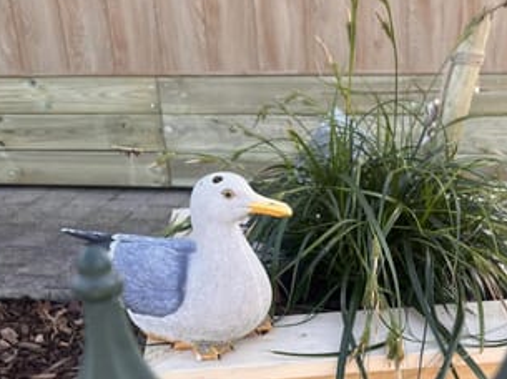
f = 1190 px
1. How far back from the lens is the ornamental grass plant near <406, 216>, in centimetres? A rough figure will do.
Its depth is about 162 centimetres.
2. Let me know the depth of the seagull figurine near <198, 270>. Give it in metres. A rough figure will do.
Around 1.41 metres.
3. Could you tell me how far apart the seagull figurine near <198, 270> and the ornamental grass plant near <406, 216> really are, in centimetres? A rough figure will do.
That's roughly 34 centimetres.
